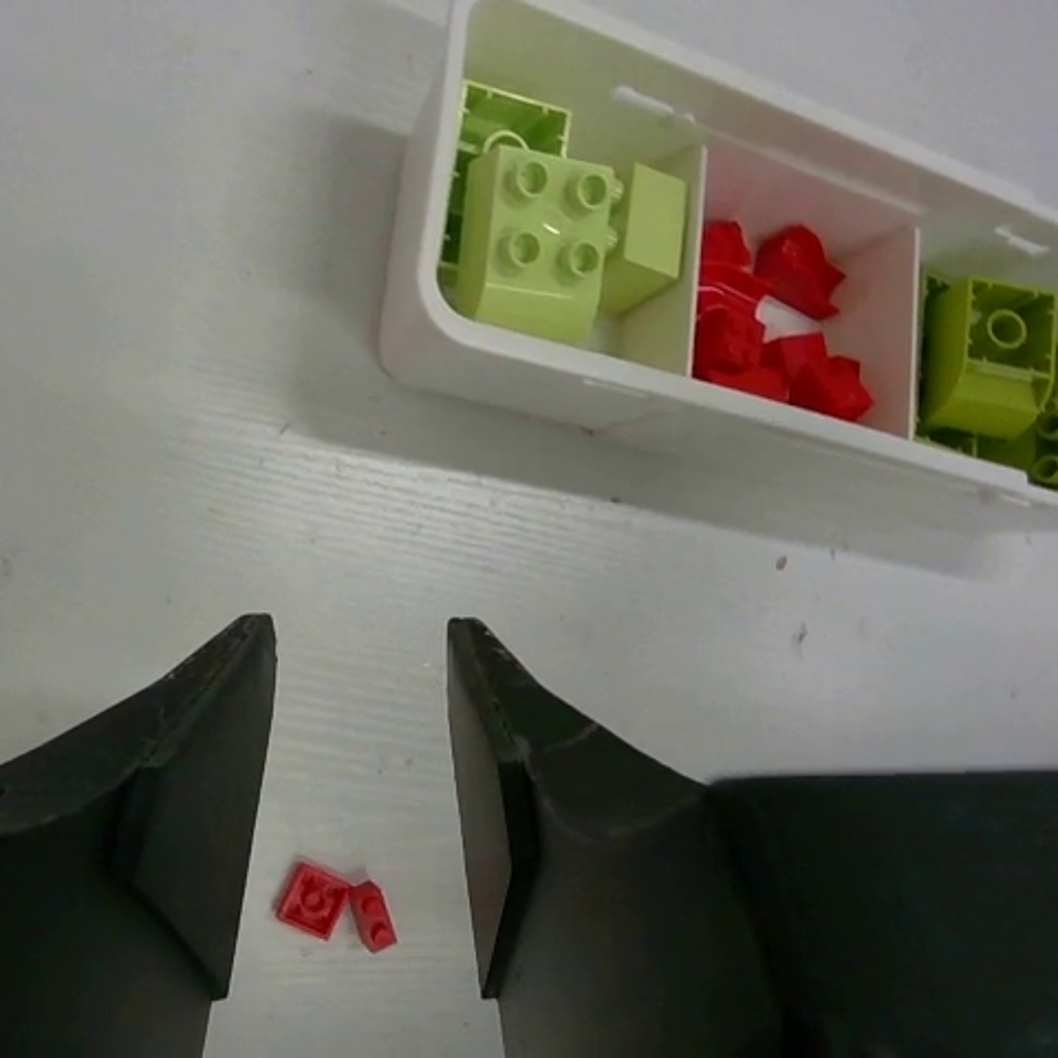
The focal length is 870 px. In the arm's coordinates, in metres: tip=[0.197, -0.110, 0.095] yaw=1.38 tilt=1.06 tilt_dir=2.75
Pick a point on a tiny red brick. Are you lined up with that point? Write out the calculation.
Tiny red brick: pixel (316, 893)
Where the gripper would land if lowered straight down: (270, 646)
Error right in the image ≈ 0.013 m
Error up in the image ≈ -0.067 m
Image right, in the arm's axes = (cos(yaw), sin(yaw)) = (cos(1.38), sin(1.38)) = (0.190, 0.982)
Image up, in the arm's axes = (-sin(yaw), cos(yaw)) = (-0.982, 0.190)
Move = error right × image right + error up × image up = 0.013 × (0.190, 0.982) + (-0.067) × (-0.982, 0.190) = (0.068, 0.000) m
Target = tip + move = (0.197, -0.110) + (0.068, 0.000) = (0.265, -0.110) m
Length of the move = √(0.068² + 0.000²) = 0.068 m
Lined up (within 0.02 m)? 0.068 ≥ 0.02, so no
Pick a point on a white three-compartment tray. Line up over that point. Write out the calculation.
White three-compartment tray: pixel (765, 159)
Where the gripper would land if lowered straight down: (270, 646)
Error right in the image ≈ 0.140 m
Error up in the image ≈ 0.144 m
Image right, in the arm's axes = (cos(yaw), sin(yaw)) = (cos(1.38), sin(1.38)) = (0.190, 0.982)
Image up, in the arm's axes = (-sin(yaw), cos(yaw)) = (-0.982, 0.190)
Move = error right × image right + error up × image up = 0.140 × (0.190, 0.982) + 0.144 × (-0.982, 0.190) = (-0.115, 0.165) m
Target = tip + move = (0.197, -0.110) + (-0.115, 0.165) = (0.082, 0.055) m
Length of the move = √((-0.115)² + 0.165²) = 0.201 m
Lined up already (within 0.02 m)? 0.201 ≥ 0.02, so no
